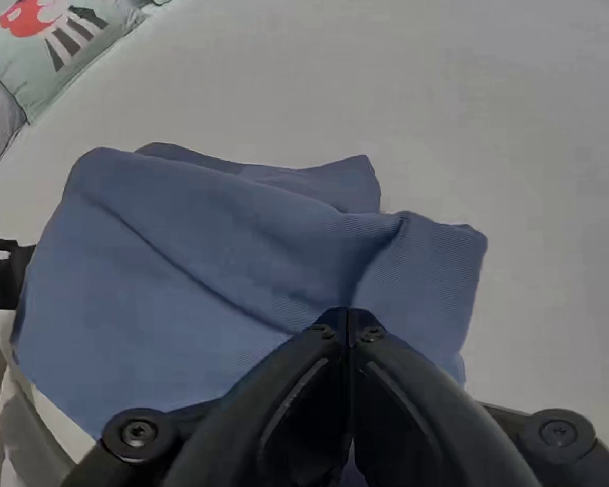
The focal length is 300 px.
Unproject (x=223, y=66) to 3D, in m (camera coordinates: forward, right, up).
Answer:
(0.269, -0.092, 0.178)

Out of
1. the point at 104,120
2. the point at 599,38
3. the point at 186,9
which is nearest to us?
the point at 599,38

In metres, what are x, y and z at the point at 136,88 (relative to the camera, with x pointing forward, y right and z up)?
(0.318, -0.227, 0.184)

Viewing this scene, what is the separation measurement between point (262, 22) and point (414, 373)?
1.312 ft

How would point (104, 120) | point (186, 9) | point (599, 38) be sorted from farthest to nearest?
point (186, 9) → point (104, 120) → point (599, 38)

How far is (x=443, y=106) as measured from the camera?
0.161 meters

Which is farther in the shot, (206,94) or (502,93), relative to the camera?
(206,94)

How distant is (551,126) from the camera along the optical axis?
130mm

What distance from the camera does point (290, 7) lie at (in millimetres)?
316

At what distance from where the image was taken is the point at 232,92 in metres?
0.236

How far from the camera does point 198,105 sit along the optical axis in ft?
0.794

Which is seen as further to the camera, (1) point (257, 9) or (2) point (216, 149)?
(1) point (257, 9)

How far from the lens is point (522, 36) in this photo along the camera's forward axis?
0.572ft

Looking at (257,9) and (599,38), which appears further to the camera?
(257,9)

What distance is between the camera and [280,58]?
0.799 ft

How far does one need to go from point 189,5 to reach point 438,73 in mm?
661

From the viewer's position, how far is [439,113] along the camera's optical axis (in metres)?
0.159

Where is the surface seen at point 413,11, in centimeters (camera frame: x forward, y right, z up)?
(23.4, 10.9, 24.2)

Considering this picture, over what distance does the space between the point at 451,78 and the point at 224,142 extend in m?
0.171

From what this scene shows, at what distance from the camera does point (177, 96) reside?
0.872 feet

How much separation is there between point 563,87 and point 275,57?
0.837 ft

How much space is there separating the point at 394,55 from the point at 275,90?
103mm

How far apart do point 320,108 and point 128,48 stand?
56.3 centimetres
